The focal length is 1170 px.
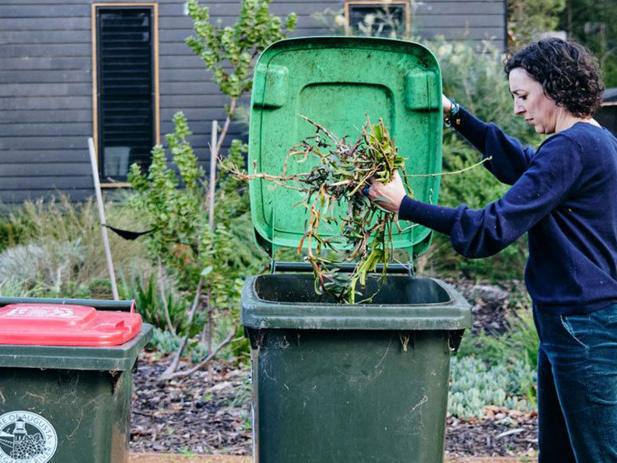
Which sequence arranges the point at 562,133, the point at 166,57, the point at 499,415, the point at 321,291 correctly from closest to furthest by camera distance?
the point at 562,133 < the point at 321,291 < the point at 499,415 < the point at 166,57

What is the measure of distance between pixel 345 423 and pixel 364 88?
147 cm

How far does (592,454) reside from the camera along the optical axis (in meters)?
3.06

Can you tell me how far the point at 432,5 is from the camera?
11.7m

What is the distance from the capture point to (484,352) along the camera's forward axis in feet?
22.1

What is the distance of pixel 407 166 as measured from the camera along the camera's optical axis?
405 centimetres

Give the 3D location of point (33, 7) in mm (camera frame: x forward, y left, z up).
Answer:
(11866, 2732, 2233)

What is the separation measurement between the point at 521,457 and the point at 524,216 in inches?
81.4

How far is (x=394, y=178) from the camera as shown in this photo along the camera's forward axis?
3.12 m

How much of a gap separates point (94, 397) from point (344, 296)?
0.78m

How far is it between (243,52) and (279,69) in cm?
246

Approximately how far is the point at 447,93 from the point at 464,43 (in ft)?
2.99

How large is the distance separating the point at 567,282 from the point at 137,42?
9382 mm

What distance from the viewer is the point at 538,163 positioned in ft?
9.75

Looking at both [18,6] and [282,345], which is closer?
[282,345]

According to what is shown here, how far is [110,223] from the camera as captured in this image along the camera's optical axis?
31.5 ft

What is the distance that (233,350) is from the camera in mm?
6343

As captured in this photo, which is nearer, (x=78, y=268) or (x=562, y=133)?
(x=562, y=133)

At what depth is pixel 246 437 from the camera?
5.12 metres

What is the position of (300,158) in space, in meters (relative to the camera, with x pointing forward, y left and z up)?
(3.91, 0.02, 0.24)

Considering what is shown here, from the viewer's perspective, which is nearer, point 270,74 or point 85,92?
point 270,74

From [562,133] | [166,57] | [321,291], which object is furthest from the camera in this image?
[166,57]

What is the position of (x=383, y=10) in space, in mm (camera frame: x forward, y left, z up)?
(11766, -758, 2235)
